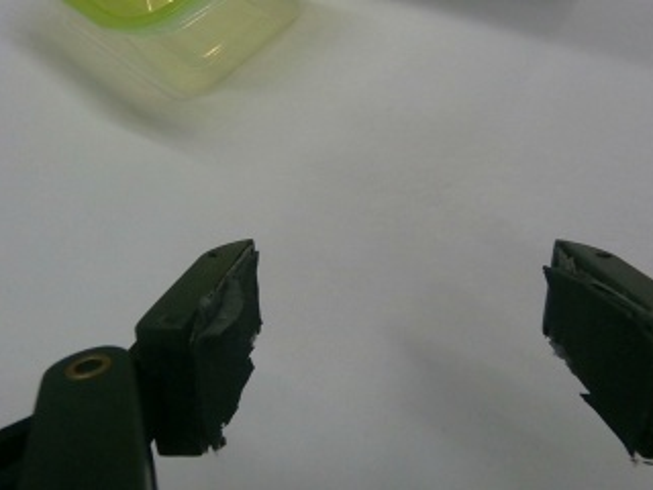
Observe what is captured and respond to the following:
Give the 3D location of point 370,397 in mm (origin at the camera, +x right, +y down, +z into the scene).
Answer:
(14, 49, 143)

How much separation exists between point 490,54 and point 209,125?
0.134 meters

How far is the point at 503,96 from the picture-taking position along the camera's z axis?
0.616 ft

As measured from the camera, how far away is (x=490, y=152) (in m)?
0.176

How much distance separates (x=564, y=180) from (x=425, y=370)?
92 mm

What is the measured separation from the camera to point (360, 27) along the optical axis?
22.1 cm

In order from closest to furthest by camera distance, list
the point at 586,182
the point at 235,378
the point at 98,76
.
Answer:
1. the point at 235,378
2. the point at 586,182
3. the point at 98,76

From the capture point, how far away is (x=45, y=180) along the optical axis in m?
0.208

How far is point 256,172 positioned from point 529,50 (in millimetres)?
137

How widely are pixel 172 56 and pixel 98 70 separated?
0.128ft

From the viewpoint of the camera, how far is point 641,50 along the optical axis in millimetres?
187

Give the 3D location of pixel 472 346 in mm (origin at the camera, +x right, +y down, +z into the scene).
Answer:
(49, 34, 144)

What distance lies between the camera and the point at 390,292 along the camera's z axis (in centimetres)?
15.7

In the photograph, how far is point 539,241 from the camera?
0.156m

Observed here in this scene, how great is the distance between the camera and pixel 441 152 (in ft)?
0.591

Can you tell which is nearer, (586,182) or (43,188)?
(586,182)

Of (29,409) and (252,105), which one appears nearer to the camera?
(29,409)
